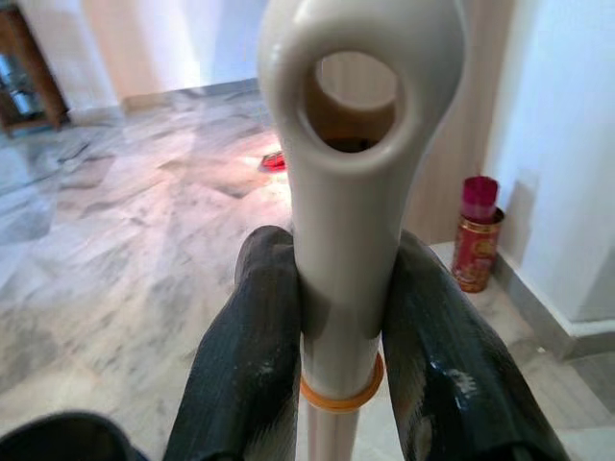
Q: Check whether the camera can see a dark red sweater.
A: No
Q: Given the cream broom handle seen at x=348, y=202 and the surface at x=483, y=116, return the one closer to the camera. Reply in plain English.
A: The cream broom handle seen at x=348, y=202 and the surface at x=483, y=116 differ in depth, and the closer of them is the cream broom handle seen at x=348, y=202.
